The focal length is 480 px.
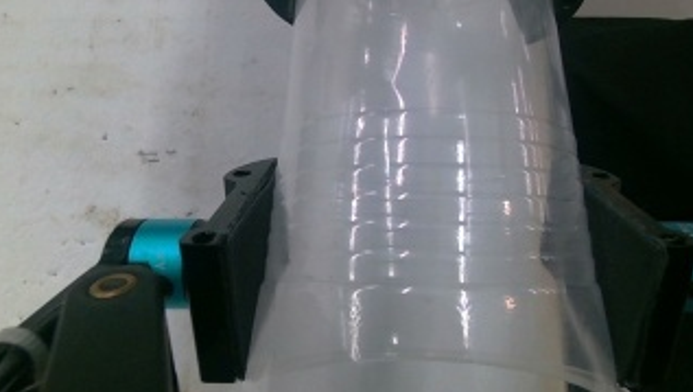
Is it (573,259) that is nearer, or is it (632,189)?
(573,259)

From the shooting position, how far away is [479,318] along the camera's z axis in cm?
7.5

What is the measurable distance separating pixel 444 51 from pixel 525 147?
22 mm

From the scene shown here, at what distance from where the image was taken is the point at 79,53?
0.21 metres

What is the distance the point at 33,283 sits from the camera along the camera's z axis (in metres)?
0.20

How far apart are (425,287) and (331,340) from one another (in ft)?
0.06

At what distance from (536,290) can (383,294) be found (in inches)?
0.99

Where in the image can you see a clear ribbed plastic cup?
(436,211)

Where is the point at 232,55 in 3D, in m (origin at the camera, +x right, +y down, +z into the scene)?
(-0.050, -0.062, 0.213)

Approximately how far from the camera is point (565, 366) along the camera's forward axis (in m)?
0.08

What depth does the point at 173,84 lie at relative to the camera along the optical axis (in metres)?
0.21

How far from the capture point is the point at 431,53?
8.3 centimetres

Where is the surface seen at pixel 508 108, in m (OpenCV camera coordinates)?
(0.028, -0.015, 0.081)

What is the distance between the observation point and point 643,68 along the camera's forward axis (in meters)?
0.31

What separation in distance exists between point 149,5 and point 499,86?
19.0cm

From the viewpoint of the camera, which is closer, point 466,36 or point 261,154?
point 466,36

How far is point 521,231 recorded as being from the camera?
0.255 ft

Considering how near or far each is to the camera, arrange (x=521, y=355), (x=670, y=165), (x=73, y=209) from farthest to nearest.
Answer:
(x=670, y=165) → (x=73, y=209) → (x=521, y=355)
